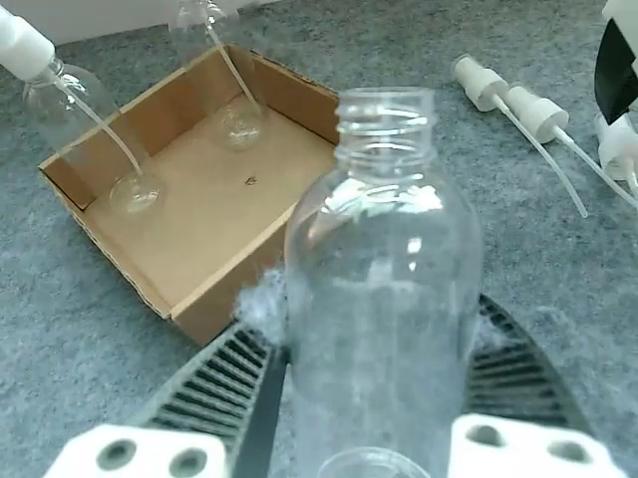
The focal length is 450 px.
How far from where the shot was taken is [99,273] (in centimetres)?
27.5

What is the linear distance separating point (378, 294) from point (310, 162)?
216 millimetres

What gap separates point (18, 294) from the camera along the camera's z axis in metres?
0.275

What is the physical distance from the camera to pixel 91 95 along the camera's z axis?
0.774 feet

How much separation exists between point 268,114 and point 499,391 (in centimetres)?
28.0

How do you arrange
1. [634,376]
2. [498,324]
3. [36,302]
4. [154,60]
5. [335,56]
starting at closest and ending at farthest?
[498,324], [634,376], [36,302], [335,56], [154,60]

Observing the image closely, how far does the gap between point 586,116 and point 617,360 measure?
6.33 inches

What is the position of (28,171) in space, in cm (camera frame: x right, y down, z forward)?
(-21.7, -5.0, 33.7)

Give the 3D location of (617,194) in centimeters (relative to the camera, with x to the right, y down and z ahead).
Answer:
(16.7, -2.4, 25.2)

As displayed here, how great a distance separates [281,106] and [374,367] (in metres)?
0.258

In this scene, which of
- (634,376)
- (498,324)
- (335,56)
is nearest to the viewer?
(498,324)

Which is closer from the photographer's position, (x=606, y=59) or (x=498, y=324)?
(x=498, y=324)

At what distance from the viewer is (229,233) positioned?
274 mm

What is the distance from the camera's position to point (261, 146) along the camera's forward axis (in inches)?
12.27

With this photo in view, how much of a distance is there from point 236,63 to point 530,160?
0.620ft

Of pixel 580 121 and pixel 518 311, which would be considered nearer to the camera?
pixel 518 311

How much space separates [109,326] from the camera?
9.97 inches

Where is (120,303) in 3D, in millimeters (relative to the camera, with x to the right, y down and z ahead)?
(-115, 37, 261)

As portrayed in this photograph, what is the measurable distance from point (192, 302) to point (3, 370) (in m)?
0.131

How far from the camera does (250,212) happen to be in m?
0.281

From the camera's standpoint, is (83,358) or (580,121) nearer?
(83,358)

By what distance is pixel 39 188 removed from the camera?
32.5 centimetres

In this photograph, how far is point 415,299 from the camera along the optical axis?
0.090m
